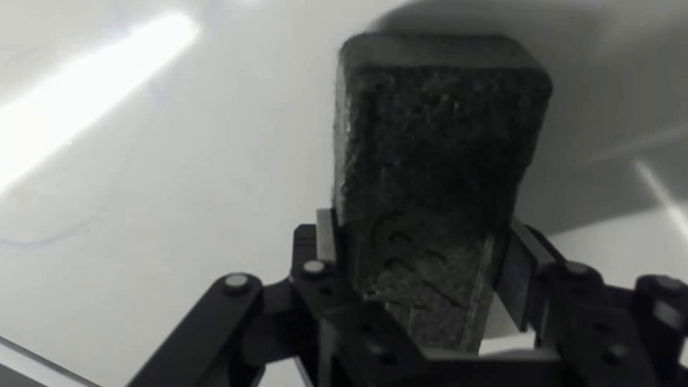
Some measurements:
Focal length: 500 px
**What is the distance between the camera and point (498,371)?**
9.7 cm.

**Can you tell how far point (149,326) is from the camera?**
25.6 cm.

**Quick check: how far is point (119,163) from point (520,121)?**
15.2 cm.

**How far is point (498,371) located from point (334,105)?**
10.2 cm.

